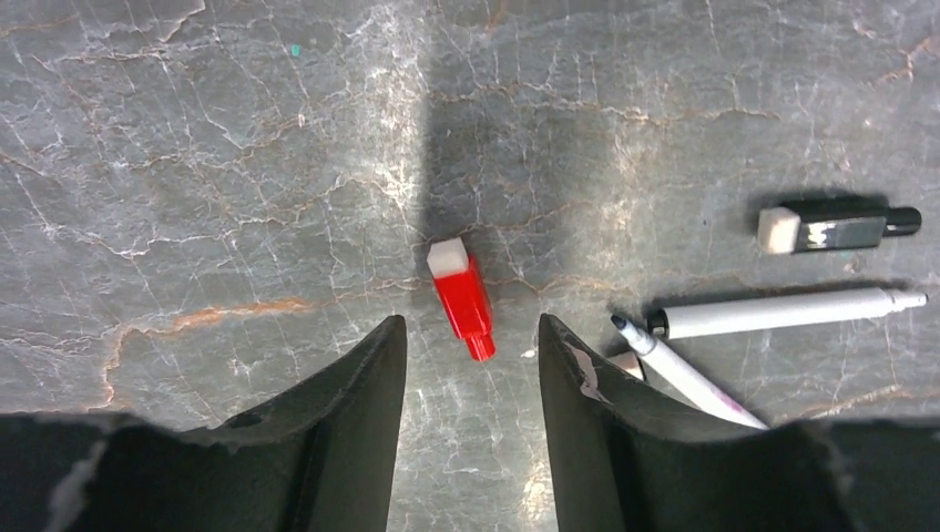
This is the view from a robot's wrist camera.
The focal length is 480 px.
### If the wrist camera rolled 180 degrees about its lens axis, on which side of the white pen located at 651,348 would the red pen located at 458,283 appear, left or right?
right

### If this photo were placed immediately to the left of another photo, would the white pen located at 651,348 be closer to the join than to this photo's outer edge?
yes

